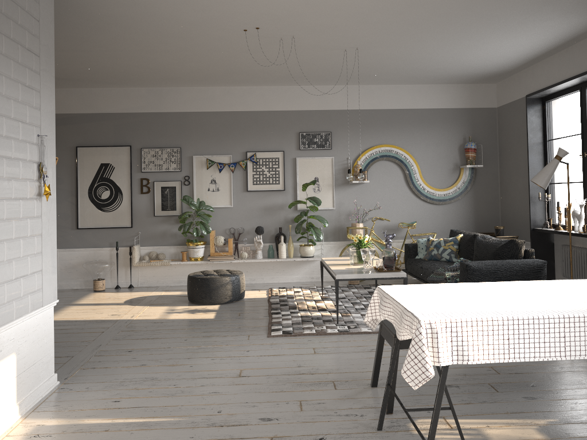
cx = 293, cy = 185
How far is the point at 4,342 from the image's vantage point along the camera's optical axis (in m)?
2.93

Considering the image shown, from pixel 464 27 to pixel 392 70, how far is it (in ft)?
5.77

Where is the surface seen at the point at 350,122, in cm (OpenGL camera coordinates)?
(88, 97, -782)

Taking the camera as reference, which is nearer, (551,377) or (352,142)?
(551,377)

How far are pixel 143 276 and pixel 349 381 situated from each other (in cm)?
486

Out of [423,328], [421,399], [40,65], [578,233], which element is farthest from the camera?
[578,233]

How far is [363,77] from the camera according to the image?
7.31 metres

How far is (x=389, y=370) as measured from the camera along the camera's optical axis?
2.79 metres

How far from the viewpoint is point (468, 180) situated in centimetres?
785

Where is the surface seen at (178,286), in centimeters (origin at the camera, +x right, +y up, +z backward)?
(-170, -150, -752)

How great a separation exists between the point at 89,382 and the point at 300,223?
4.27m

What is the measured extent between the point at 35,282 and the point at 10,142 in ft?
3.01

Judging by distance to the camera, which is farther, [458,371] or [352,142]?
[352,142]

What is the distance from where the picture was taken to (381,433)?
275 cm

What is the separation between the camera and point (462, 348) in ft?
6.71

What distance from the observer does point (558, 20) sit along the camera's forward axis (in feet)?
16.6

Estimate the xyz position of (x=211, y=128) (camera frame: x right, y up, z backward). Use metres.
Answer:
(-1.25, 0.87, -7.71)

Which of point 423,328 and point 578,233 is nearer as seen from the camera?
point 423,328

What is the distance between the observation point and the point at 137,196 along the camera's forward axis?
7635 millimetres

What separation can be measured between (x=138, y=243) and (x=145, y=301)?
134 centimetres

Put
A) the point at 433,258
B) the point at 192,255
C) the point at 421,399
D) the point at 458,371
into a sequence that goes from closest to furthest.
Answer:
the point at 421,399, the point at 458,371, the point at 433,258, the point at 192,255

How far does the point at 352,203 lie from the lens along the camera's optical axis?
780 cm

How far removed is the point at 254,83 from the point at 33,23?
14.5 ft
